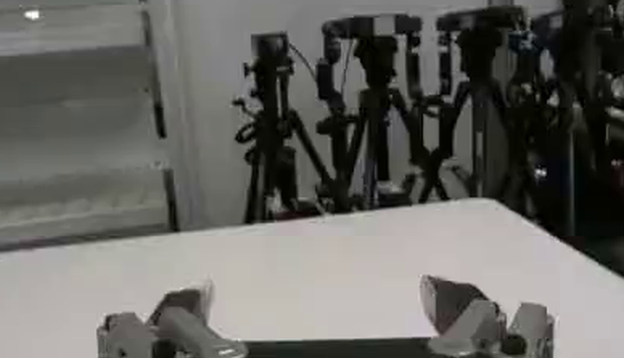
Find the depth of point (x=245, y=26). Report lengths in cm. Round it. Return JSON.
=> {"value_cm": 162}
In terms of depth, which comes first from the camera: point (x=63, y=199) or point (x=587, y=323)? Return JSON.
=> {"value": "point (x=587, y=323)"}
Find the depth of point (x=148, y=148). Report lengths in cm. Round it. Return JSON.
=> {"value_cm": 144}
